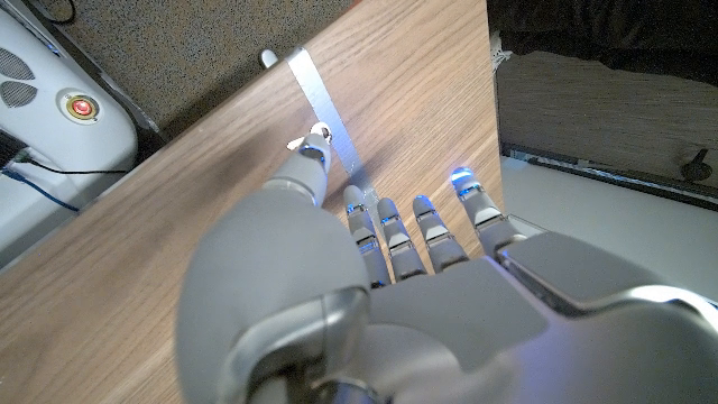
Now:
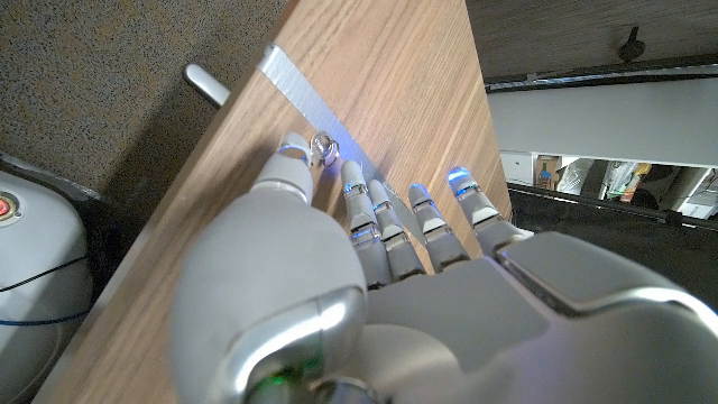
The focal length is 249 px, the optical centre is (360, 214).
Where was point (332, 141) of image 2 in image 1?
[330, 135]
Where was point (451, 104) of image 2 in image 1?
[457, 148]
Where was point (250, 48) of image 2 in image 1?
hidden
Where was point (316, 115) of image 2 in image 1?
[323, 109]
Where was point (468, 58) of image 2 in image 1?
[485, 114]
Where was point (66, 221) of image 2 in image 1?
[126, 139]
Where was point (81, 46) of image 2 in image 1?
[189, 9]
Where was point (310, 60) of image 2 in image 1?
[329, 67]
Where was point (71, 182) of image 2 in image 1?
[141, 111]
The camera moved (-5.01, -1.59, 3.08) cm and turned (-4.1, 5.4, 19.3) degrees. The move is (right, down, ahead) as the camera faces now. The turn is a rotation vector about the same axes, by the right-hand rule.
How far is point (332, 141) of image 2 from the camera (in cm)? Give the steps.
In image 1: (330, 135)
Lens distortion: small
Corrected for the turn = (330, 135) rotated by (4.1, -5.4, -19.3) degrees = (276, 133)
Disparity in x = 276 - 332 = -56 px
Pixels from centre = 276 - 360 = -84 px
Depth = (focal length × move right - pixels from centre × move ahead) / disparity = (249 × (-5.01) - (-84) × 3.08) / (-56) = (-1247.49 - (-258.72)) / (-56) = -988.77 / (-56) = 17.7 cm
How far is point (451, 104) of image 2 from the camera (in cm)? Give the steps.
In image 1: (457, 148)
Lens distortion: small, but non-square pixels can throw off triangulation
Estimated depth ≈ 30.2 cm
